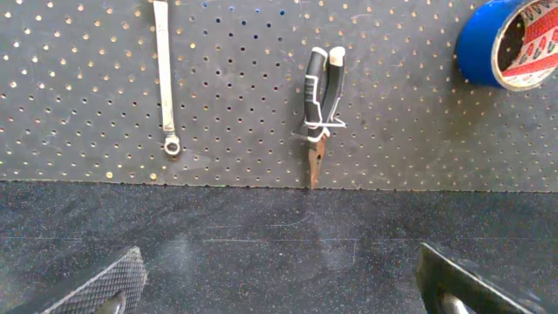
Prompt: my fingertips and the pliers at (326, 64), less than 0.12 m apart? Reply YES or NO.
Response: NO

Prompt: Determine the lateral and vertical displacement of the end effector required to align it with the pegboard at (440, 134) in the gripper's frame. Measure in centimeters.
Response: Move the gripper 19.9 cm right and 6.3 cm down.

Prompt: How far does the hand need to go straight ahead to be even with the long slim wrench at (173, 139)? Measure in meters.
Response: Around 0.226 m forward.

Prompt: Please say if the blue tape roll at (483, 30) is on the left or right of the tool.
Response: Right, no doubt.

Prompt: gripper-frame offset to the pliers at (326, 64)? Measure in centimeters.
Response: The TCP reaches the pliers at (326, 64) after a tool-frame translation of 4.2 cm right, 2.7 cm up and 25.6 cm forward.

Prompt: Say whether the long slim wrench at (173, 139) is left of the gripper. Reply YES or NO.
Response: YES

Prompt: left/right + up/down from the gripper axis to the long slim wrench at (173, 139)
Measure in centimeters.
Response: You'd move 13.3 cm left and 5.5 cm down.

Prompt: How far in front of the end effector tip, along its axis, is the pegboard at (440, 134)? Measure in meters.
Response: It's 0.283 m.

